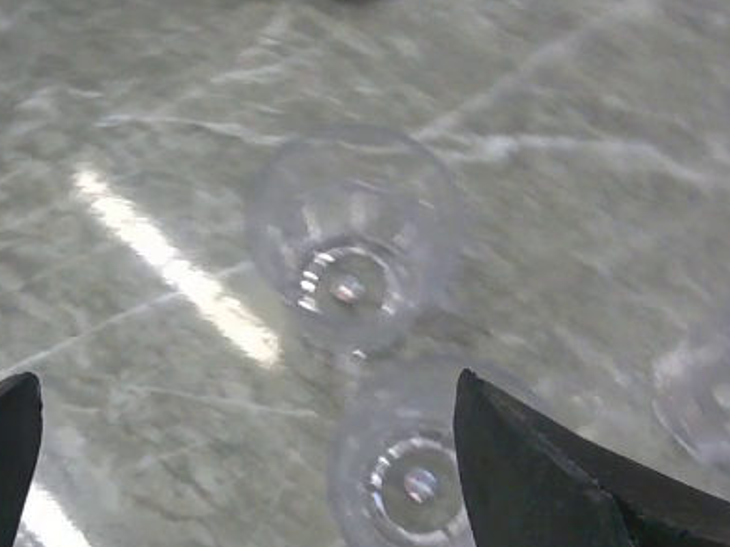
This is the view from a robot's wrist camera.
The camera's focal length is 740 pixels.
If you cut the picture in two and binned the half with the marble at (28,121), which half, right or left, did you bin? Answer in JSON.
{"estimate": "left"}
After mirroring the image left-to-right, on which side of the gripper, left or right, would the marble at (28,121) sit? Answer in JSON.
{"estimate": "right"}
